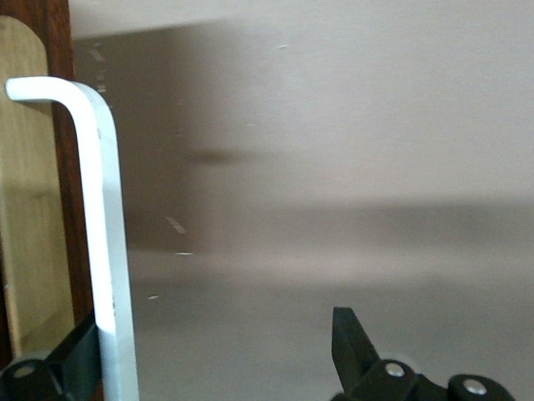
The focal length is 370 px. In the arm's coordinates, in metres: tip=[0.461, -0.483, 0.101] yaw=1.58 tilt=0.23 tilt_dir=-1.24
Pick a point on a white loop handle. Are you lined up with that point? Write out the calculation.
White loop handle: pixel (108, 230)
Going straight down, the gripper lands at: (266, 238)
Error right in the picture ≈ -0.026 m
Error up in the picture ≈ 0.052 m
Picture right, in the arm's axes = (cos(yaw), sin(yaw)) = (cos(1.58), sin(1.58)) = (-0.009, 1.000)
Picture up, in the arm's axes = (-sin(yaw), cos(yaw)) = (-1.000, -0.009)
Move = error right × picture right + error up × picture up = -0.026 × (-0.009, 1.000) + 0.052 × (-1.000, -0.009) = (-0.052, -0.026) m
New position = tip + move = (0.461, -0.483) + (-0.052, -0.026) = (0.409, -0.509) m
Distance to move = √((-0.052)² + (-0.026)²) = 0.058 m
Lined up (within 0.02 m)? 0.058 ≥ 0.02, so no
